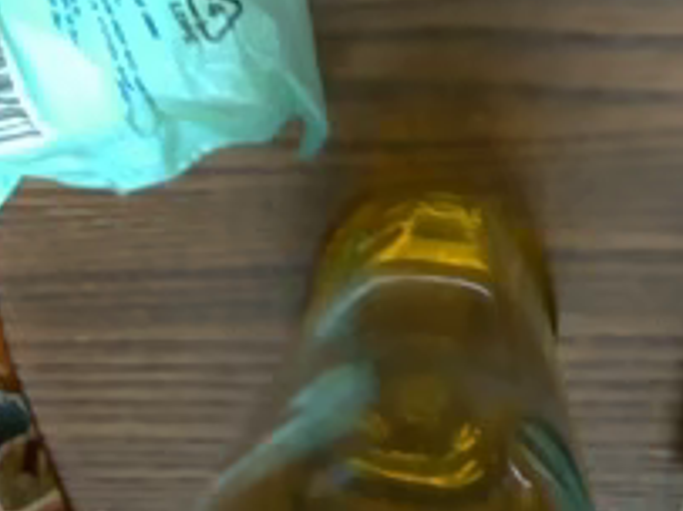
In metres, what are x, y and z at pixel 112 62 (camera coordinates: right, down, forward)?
(-0.037, -0.031, 0.180)

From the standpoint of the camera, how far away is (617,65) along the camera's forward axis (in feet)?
0.631

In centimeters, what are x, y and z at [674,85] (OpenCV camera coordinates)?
(5.9, -3.0, 19.2)

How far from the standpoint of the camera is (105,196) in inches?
8.23

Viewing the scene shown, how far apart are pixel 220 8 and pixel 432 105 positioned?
0.045 metres

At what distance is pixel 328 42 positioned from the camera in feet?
0.648

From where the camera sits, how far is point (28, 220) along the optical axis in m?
0.212

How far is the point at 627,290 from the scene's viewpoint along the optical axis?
20.1 cm

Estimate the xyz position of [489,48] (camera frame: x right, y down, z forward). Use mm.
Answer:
(26, -37, 194)

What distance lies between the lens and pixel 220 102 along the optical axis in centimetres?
18.2

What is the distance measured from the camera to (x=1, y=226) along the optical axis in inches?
8.38

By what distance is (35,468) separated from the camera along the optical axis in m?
0.220

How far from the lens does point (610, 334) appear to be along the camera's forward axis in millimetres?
203
